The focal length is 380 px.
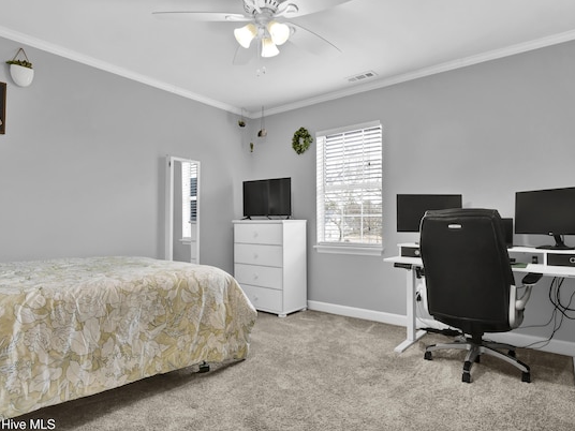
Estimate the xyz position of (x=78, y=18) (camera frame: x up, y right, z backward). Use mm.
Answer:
(1390, -1470, -2745)

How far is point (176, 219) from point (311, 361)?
2.12 metres

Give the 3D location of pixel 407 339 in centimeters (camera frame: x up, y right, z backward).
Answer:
(-105, 102, -318)

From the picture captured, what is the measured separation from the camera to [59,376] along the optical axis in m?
1.90

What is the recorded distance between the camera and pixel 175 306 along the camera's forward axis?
235 cm

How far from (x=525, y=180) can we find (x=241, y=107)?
3.28 meters

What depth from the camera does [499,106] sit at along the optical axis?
3153 millimetres

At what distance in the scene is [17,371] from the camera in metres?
1.76

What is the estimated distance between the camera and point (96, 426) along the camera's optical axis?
6.34 feet

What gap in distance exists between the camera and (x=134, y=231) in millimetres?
3742

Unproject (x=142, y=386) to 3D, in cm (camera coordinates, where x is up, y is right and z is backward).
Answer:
(-106, -90, -240)

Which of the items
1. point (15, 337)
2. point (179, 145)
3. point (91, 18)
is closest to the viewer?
point (15, 337)

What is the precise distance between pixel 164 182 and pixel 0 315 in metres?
2.39

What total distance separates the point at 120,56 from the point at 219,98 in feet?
4.17

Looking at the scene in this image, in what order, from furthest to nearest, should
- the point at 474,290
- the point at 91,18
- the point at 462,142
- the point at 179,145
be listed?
the point at 179,145 → the point at 462,142 → the point at 91,18 → the point at 474,290

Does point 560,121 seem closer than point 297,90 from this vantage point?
Yes

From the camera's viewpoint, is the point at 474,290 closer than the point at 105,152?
Yes

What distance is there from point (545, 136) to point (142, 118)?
142 inches

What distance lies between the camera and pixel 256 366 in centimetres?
268

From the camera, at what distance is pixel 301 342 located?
321cm

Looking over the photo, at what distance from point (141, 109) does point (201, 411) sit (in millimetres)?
2900

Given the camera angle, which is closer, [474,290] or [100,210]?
[474,290]

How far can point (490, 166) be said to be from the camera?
3.18 metres
